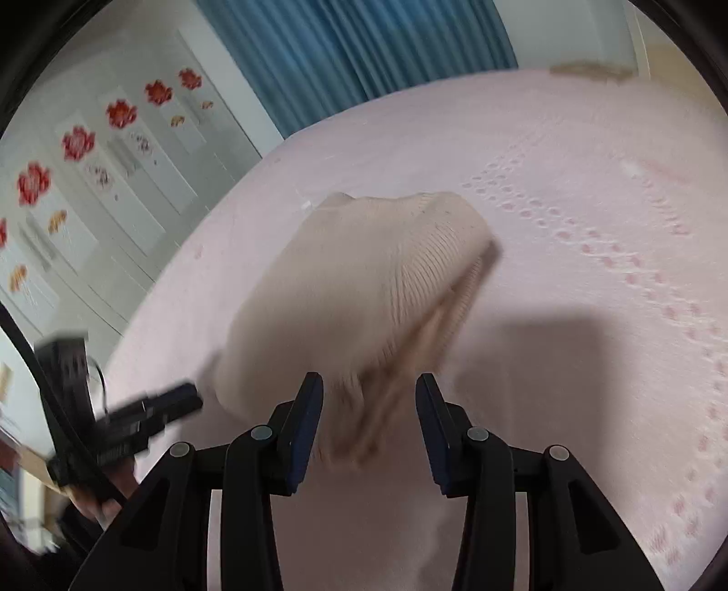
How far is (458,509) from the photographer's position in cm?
12.4

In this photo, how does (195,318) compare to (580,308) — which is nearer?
(580,308)

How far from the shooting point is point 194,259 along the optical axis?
0.625 meters

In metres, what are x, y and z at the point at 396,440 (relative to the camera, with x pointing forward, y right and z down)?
(0.166, 0.018, 0.083)

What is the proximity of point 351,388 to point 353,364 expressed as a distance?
15 mm

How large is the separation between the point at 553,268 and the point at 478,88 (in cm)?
92.5

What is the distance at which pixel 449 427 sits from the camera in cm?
8.1

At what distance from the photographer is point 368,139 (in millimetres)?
625

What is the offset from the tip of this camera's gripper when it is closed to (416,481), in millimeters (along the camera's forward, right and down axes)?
(16, 27, 66)

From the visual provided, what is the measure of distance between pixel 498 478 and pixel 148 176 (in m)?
2.217

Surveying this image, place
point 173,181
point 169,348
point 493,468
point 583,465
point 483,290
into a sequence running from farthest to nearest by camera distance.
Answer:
1. point 173,181
2. point 169,348
3. point 483,290
4. point 583,465
5. point 493,468

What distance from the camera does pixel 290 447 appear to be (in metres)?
0.074

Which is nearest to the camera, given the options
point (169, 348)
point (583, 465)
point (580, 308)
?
point (583, 465)

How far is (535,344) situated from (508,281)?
6.2 cm

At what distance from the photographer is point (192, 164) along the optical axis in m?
1.623

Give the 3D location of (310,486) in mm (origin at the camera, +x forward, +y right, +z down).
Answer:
(165, -41, 122)

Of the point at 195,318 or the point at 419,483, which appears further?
the point at 195,318

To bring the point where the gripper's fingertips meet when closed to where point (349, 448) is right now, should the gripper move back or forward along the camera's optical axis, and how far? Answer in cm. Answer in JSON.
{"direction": "forward", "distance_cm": 4.2}

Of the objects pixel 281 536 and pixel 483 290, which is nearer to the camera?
pixel 281 536

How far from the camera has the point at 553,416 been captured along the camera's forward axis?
0.134m

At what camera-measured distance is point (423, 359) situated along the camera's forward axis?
0.187 m

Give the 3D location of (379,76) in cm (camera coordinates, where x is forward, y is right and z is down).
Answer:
(143.1, 6.7, -162.4)

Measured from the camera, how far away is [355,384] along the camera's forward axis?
6.71 inches

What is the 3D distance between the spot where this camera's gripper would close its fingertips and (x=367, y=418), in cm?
5.8

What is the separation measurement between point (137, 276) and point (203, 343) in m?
1.613

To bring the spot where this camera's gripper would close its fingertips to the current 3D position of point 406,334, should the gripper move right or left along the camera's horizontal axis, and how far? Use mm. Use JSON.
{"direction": "right", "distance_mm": 23}

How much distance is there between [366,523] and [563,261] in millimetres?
248
